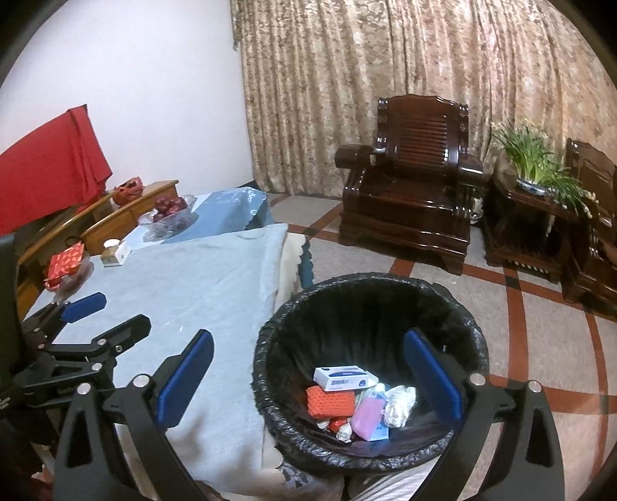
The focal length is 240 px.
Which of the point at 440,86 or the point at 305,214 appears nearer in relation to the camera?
the point at 440,86

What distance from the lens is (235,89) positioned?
2037 millimetres

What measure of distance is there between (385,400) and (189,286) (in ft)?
1.63

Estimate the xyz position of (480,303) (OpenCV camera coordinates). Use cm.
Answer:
(85.5, 20.5, 94.0)

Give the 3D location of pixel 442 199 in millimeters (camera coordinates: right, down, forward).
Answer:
(767, -360, 1172)

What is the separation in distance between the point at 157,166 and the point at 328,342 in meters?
2.03

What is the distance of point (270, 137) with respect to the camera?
2311 mm

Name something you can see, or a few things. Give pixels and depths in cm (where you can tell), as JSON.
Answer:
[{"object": "white-and-blue box", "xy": [343, 378], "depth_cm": 42.0}, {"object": "dark wooden armchair", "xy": [413, 181], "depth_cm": 150.1}, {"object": "black-lined trash bin", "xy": [455, 320], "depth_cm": 31.7}, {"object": "red-orange packet", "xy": [330, 401], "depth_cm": 40.3}, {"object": "crumpled white tissue", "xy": [399, 403], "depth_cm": 37.2}, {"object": "plant", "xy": [536, 166]}]

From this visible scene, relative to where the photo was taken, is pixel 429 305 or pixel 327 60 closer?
pixel 429 305

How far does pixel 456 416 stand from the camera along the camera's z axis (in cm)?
5.6

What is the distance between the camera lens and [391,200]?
3.947 feet

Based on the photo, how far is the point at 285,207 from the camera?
2.24 meters

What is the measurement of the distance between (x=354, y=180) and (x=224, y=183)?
5.224 ft

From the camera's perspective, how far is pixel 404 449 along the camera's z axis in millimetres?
211

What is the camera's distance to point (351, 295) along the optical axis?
42.7 centimetres

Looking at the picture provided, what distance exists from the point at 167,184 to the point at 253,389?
166.6cm

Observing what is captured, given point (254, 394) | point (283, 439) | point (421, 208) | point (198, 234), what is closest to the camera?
point (283, 439)

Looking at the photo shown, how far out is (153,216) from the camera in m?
0.78
